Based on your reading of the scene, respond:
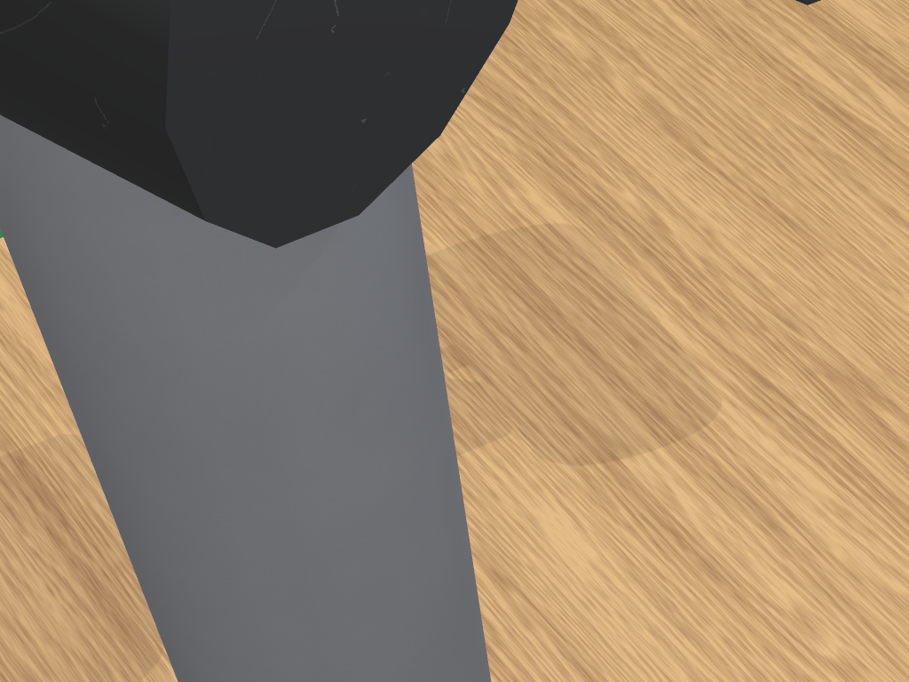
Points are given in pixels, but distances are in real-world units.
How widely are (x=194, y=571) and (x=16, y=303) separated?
2.265 ft

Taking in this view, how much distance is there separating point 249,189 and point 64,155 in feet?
0.160

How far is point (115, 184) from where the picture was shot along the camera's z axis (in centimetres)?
37.3

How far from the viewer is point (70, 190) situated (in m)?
0.377

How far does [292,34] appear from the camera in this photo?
0.326 m

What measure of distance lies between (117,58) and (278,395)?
0.128 m

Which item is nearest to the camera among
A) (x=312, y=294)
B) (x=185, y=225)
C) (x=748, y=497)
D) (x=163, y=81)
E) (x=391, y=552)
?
(x=163, y=81)

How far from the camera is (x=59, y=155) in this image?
0.370 meters

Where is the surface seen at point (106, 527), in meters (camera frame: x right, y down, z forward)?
(-0.162, 0.087, 1.050)

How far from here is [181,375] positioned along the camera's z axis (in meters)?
0.417

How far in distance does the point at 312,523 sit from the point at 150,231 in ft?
0.328

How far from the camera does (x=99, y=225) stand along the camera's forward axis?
382mm

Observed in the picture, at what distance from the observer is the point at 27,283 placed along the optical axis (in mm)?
424

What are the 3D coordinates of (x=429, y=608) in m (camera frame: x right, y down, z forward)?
(-0.006, 0.062, 0.518)

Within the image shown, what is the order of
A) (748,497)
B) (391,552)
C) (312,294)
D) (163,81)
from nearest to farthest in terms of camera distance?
(163,81), (312,294), (391,552), (748,497)

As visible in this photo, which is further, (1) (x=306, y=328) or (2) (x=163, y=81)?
(1) (x=306, y=328)

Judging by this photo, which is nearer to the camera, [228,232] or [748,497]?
[228,232]

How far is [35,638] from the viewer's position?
100.8 centimetres

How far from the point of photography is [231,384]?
0.419m

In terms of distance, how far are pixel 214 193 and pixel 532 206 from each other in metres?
0.866

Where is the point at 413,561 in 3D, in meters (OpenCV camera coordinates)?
(-0.009, 0.049, 0.498)

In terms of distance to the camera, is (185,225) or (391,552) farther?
(391,552)

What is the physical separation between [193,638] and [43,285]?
12.5 centimetres
